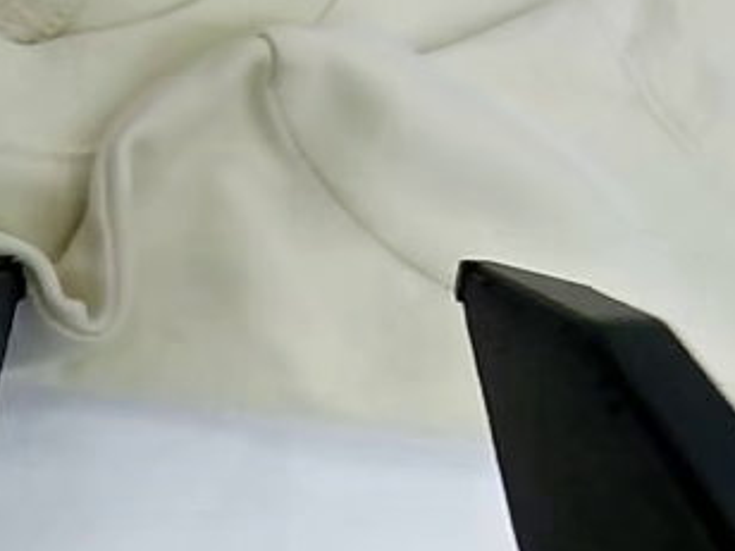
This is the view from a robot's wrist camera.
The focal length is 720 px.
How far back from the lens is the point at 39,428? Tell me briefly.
Depth: 0.106 meters.
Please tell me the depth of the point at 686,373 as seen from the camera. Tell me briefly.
Around 0.070 meters.
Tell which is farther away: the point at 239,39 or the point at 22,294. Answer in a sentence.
The point at 239,39 is more distant.
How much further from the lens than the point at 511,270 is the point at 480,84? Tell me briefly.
About 0.062 meters.
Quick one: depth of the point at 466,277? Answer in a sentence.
That's 0.106 meters.
